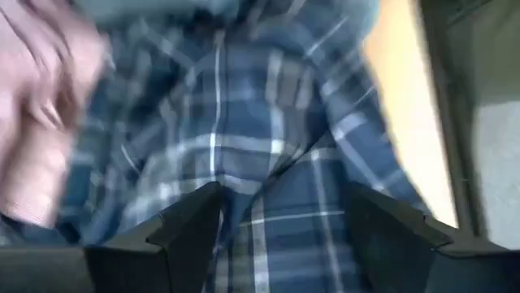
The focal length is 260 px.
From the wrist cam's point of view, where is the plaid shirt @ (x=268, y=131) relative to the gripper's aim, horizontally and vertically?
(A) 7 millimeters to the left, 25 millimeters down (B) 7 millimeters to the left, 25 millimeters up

B

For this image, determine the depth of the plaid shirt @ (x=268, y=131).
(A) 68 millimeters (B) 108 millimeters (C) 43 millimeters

B

